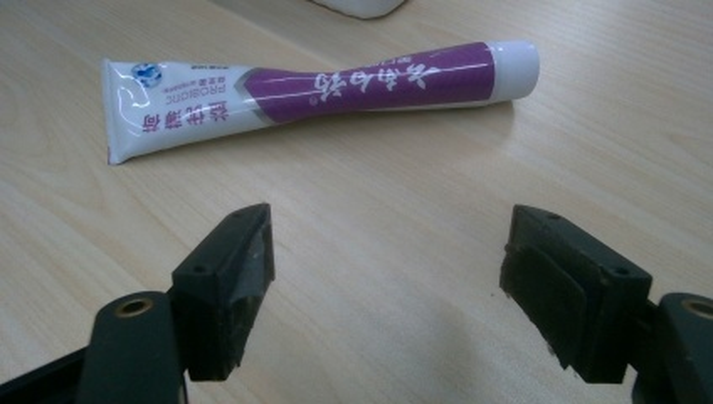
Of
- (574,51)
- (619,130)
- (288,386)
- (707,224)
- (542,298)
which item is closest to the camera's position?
(542,298)

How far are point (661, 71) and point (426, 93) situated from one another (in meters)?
0.151

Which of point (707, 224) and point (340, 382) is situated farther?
point (707, 224)

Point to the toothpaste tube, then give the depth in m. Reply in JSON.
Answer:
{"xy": [320, 93], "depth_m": 0.155}

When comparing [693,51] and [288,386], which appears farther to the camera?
[693,51]

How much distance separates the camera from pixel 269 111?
15.6 cm

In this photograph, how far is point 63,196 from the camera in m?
0.154

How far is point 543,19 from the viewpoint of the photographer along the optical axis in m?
0.230

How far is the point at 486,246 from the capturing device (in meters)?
0.146

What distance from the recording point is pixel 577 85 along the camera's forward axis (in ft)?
0.648

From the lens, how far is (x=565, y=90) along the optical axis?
0.640 feet

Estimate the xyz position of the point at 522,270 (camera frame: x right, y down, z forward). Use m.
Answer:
(0.041, 0.017, 0.091)

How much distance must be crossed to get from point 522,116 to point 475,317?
0.108 meters

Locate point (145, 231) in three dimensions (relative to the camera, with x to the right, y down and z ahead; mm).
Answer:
(-84, 12, 146)

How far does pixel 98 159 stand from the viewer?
16.5cm

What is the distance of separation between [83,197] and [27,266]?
3.2 centimetres

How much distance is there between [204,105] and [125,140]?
0.128ft

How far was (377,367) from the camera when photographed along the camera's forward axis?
121 millimetres
